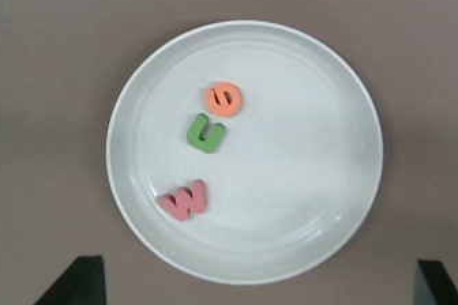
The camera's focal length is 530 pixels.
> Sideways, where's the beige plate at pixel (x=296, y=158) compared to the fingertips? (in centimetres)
right 1.1 centimetres
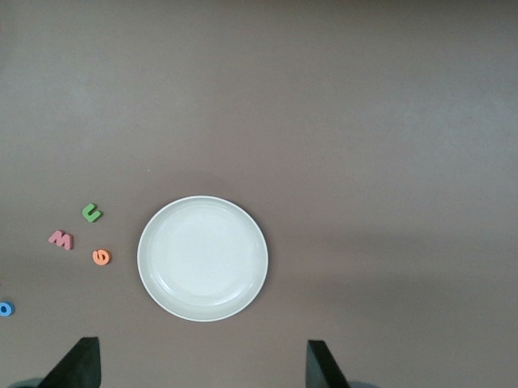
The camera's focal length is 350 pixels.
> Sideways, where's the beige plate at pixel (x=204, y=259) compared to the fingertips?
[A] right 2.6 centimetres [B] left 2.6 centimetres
B
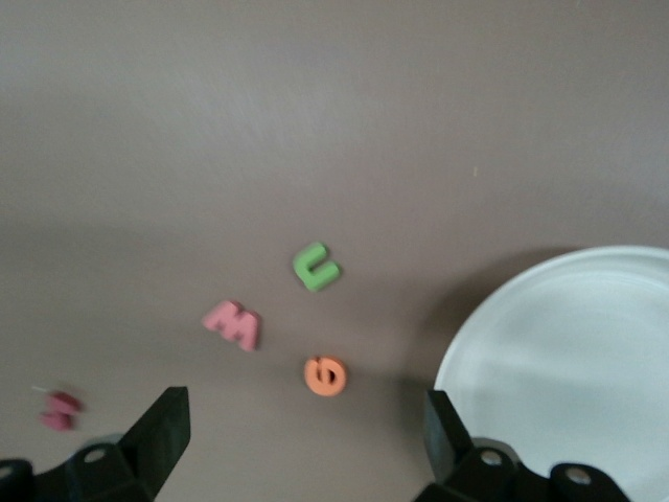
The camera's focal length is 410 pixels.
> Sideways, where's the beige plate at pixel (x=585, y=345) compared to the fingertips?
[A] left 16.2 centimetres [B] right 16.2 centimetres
B
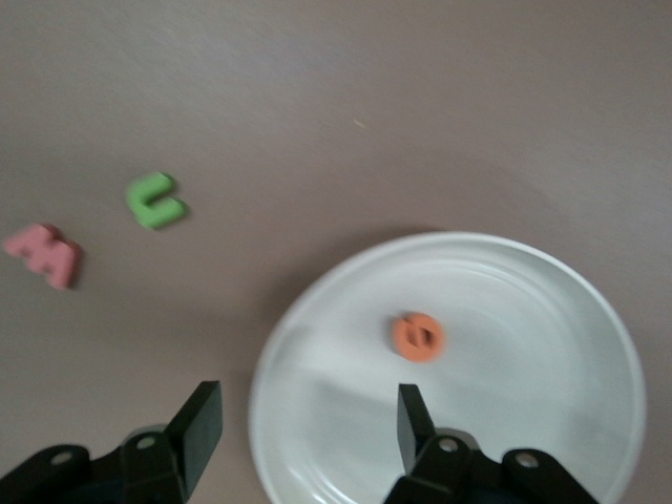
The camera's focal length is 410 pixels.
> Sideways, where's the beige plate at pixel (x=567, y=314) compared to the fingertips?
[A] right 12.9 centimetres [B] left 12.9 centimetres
A
